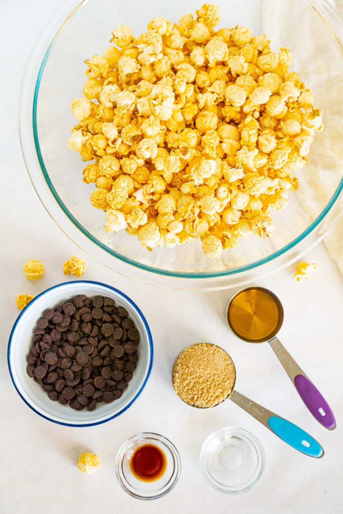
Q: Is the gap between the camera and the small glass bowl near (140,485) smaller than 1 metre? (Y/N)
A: Y.
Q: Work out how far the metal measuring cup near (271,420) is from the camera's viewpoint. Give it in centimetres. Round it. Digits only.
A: 65
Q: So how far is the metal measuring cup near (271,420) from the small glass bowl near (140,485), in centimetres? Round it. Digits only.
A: 15
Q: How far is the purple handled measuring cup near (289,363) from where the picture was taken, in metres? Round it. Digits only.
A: 0.66
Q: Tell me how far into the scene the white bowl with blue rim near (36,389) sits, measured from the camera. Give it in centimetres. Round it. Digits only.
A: 64
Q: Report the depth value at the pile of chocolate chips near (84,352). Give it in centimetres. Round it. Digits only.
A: 64
